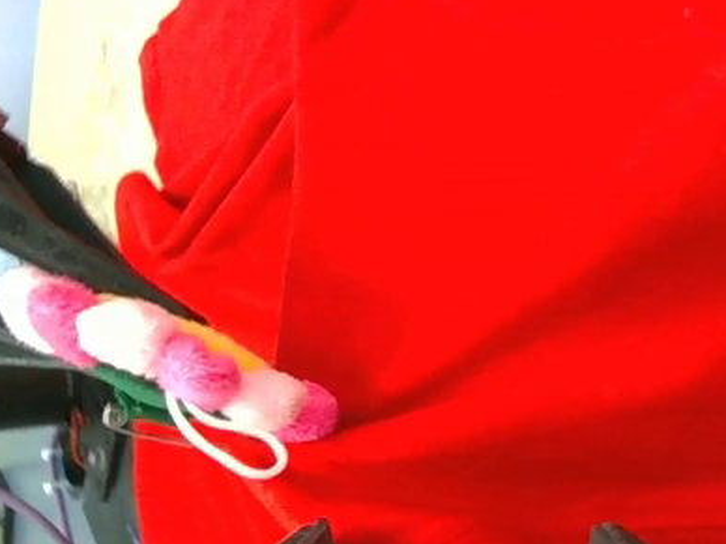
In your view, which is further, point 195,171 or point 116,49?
point 116,49

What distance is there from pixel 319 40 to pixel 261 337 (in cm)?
14.5

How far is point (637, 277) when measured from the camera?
18.9 centimetres

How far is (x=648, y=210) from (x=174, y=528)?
0.370 m

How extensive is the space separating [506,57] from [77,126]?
487 mm

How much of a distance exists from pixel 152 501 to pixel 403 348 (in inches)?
12.89

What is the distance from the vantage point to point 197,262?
421mm

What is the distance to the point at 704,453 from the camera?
0.567ft

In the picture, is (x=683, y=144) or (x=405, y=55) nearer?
(x=683, y=144)

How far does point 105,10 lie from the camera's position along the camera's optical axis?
0.598 meters

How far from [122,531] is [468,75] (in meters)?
0.438

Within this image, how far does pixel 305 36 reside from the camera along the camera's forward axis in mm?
296

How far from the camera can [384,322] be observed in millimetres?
220

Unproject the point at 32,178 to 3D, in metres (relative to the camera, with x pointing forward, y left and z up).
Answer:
(0.227, 0.085, 0.024)

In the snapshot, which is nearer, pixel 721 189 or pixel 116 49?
pixel 721 189

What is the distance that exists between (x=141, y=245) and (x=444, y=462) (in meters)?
0.325

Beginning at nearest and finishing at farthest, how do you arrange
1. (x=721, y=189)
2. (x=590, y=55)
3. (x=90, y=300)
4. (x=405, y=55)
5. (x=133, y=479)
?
(x=90, y=300) < (x=721, y=189) < (x=590, y=55) < (x=405, y=55) < (x=133, y=479)

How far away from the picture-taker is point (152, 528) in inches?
19.12

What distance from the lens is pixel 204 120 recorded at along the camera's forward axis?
0.445 metres

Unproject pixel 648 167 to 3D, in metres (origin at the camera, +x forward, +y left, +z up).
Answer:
(0.185, -0.067, 0.025)

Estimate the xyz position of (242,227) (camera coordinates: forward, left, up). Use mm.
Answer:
(387, 54, 20)

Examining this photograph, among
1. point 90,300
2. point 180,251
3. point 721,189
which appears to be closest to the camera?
point 90,300

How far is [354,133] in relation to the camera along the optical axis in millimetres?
270
